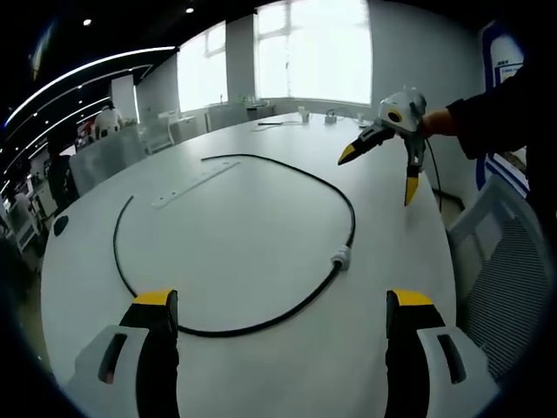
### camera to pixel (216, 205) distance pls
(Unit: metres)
Estimated at 0.356 m.

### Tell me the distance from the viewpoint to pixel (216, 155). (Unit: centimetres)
I'd say 63.7 cm.

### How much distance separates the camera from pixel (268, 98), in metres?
2.476 m from the camera.

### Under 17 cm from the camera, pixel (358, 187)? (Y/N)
N

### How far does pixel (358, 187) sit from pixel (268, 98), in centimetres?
I'd say 269.7 cm.

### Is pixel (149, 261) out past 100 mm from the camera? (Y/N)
Y

